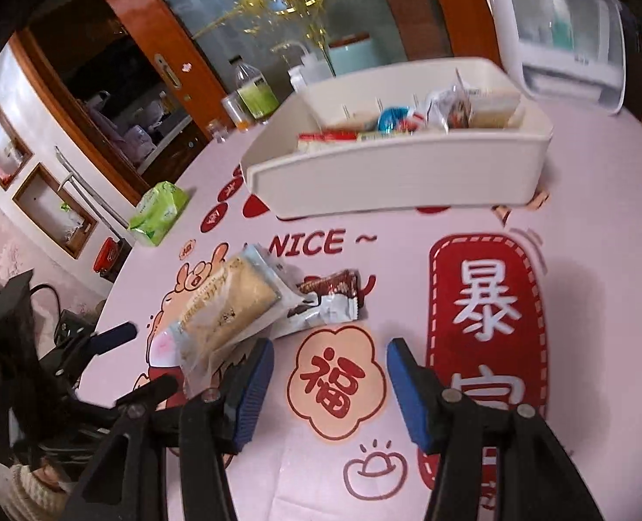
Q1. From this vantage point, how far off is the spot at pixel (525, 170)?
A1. 166 mm

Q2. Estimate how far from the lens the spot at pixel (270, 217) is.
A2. 339 mm

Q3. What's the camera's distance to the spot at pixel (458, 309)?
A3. 180 mm

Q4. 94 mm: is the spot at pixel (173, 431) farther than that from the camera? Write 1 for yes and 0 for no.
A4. 0

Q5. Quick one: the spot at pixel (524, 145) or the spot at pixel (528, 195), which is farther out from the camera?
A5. the spot at pixel (528, 195)

